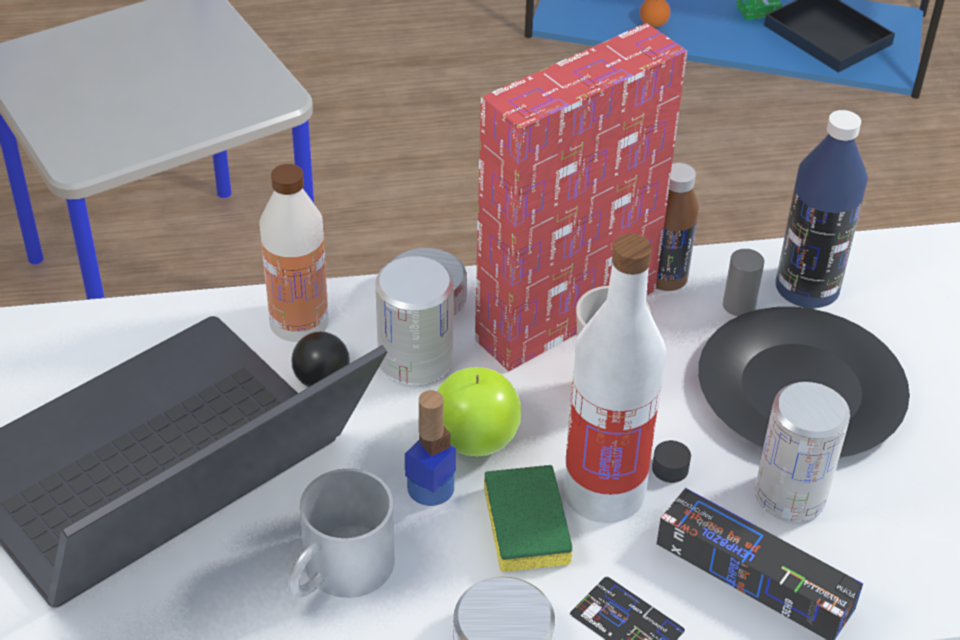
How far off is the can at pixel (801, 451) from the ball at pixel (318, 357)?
0.46 metres.

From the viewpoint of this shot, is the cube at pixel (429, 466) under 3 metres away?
Yes.

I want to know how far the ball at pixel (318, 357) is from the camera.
1.51 metres.

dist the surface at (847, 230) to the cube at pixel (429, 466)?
0.49 metres.

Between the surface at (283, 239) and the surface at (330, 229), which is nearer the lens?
The surface at (283, 239).

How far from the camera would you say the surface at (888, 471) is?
1.49 metres.

